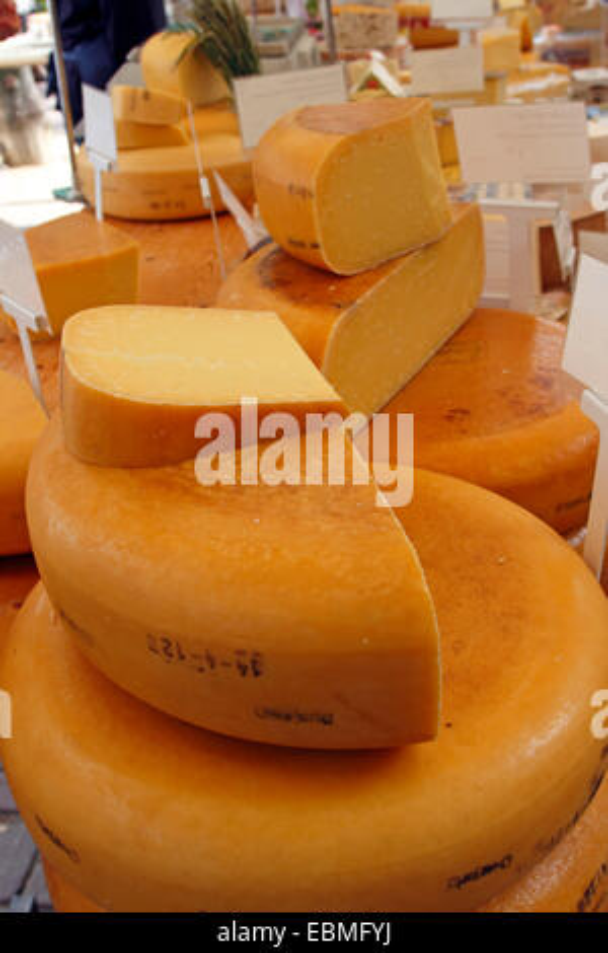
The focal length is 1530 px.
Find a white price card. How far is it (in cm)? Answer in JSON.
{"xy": [523, 142], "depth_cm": 168.1}
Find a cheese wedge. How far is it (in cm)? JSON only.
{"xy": [244, 599], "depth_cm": 99.3}
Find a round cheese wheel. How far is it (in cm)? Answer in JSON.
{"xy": [505, 416], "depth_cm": 143.5}
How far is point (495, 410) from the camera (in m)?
1.445
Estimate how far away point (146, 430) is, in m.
1.043
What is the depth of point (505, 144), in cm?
169.4
